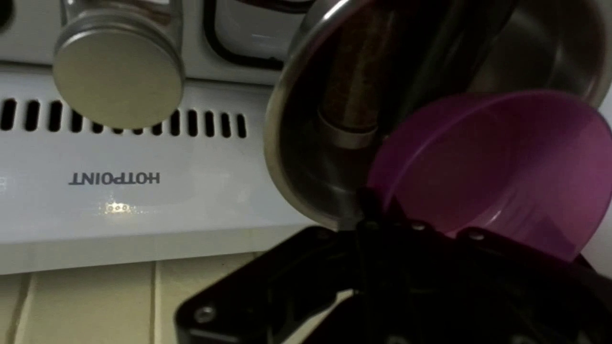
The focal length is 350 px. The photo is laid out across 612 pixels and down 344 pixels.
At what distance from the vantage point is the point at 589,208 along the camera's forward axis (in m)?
0.174

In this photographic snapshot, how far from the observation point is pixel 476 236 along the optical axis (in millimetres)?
119

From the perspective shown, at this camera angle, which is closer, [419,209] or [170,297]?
[419,209]

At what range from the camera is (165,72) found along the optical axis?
13.0cm

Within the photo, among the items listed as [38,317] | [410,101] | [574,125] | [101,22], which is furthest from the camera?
[38,317]

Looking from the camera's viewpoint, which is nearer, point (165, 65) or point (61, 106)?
point (165, 65)

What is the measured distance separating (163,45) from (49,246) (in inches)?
5.26

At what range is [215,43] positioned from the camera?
239mm

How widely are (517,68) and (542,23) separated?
0.086ft

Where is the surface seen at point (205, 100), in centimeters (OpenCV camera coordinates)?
(-7.2, -5.1, 24.7)

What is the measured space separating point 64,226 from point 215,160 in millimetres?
89

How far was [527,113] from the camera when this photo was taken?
16.8 cm

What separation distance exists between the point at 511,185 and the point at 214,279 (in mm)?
227

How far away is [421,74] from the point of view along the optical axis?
184mm

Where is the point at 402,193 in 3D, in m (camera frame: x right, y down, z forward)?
(0.053, 0.011, 0.196)

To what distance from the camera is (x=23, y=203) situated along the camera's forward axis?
0.185 meters

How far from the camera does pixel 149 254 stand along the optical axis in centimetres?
21.1

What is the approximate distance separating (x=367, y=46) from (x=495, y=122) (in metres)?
0.077

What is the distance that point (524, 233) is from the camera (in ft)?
0.628

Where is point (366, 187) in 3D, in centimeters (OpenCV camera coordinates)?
(2.8, 0.7, 16.8)

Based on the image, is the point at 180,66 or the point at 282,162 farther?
the point at 282,162

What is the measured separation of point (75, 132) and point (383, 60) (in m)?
0.184

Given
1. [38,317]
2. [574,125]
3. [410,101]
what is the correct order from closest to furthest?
1. [574,125]
2. [410,101]
3. [38,317]
